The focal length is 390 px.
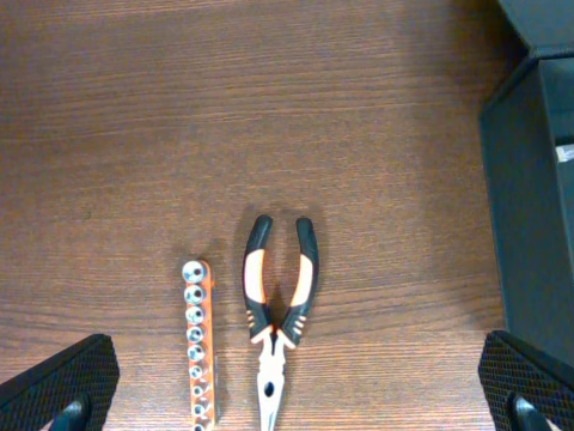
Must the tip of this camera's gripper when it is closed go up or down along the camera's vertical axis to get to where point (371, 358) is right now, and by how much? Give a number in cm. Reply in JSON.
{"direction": "down", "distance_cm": 6.8}

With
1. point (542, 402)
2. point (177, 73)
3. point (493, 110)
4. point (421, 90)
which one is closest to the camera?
point (542, 402)

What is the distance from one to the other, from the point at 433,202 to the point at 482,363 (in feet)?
0.676

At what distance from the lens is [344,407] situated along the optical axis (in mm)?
272

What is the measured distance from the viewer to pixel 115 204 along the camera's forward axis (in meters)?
0.316

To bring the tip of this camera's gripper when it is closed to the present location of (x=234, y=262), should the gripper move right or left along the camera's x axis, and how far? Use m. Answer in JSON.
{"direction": "left", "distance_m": 0.042}

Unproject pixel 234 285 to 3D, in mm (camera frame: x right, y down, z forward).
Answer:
(-39, 53, 294)

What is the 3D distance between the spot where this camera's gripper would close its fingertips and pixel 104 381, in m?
0.045

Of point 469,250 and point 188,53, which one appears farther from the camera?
point 188,53

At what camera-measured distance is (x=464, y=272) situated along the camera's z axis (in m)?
0.276

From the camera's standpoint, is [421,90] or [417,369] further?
[421,90]

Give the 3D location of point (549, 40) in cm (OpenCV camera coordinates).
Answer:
(14.7, -9.8, 21.0)

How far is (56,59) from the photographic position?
343 millimetres

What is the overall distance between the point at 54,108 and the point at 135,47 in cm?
8.7

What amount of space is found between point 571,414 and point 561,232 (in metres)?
0.167

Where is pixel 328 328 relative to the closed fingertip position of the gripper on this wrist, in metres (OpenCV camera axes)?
(0.028, 0.048, 0.186)

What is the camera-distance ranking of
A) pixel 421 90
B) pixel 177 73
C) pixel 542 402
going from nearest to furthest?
1. pixel 542 402
2. pixel 421 90
3. pixel 177 73

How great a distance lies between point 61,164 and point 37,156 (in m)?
0.024

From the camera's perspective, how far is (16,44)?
0.350 meters

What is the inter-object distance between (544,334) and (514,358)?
0.178 m

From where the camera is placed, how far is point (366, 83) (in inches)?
12.04

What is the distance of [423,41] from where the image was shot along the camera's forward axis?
305mm

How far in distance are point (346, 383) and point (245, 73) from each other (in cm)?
25.2

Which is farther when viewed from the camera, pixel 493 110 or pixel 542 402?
pixel 493 110

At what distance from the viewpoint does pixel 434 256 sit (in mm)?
280

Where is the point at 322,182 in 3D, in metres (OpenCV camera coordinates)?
(0.027, -0.025, 0.298)

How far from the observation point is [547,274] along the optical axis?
0.697 feet
